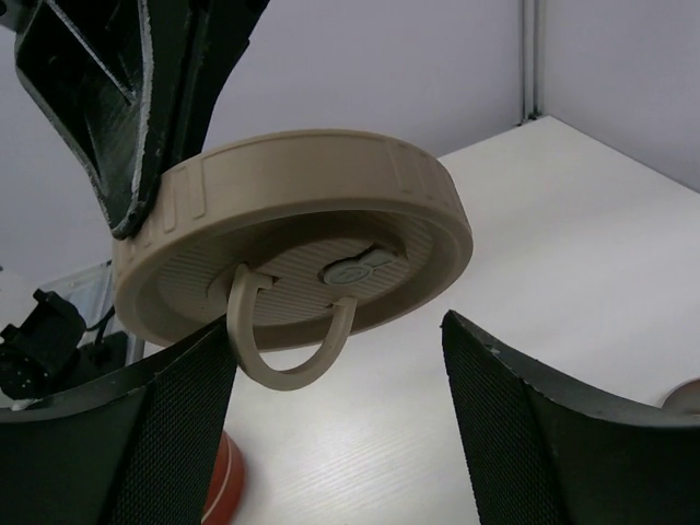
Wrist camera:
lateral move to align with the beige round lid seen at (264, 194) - left: 15 mm
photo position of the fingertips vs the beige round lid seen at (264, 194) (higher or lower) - lower
